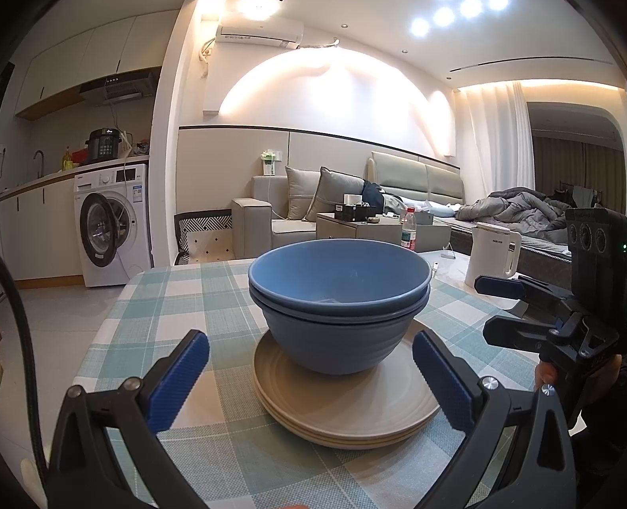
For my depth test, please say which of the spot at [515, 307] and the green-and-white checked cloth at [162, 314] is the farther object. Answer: the spot at [515, 307]
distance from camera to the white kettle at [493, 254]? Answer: ~0.64 m
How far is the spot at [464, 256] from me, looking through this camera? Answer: ~1.15 m
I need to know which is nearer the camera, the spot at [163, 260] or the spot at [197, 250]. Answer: the spot at [163, 260]
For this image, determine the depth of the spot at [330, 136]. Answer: ~2.26 m
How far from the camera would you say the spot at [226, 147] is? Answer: ~1.91 m
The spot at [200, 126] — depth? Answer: ~1.76 m
